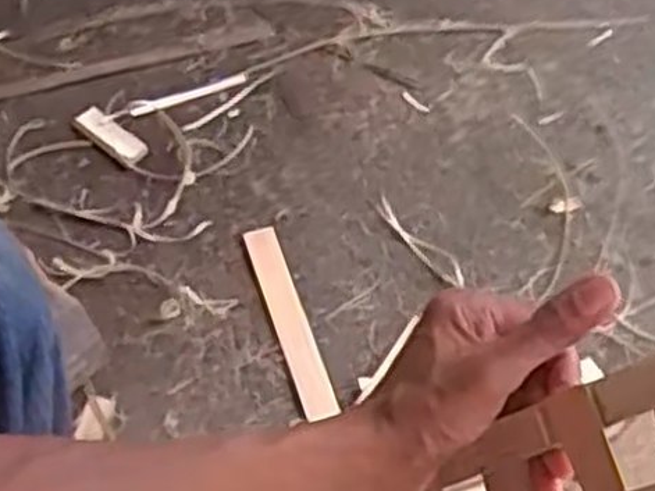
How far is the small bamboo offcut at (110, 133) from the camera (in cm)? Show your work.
Edges: (80, 112), (141, 161)
Real span ≈ 7.2 cm
Apparent span = √((141 − 80)² + (161 − 112)²) = 78 px
Focal length ≈ 1050 px
Distance from the camera = focal length × real span / apparent span = 1050 × 7.2 / 78 = 96.9 cm
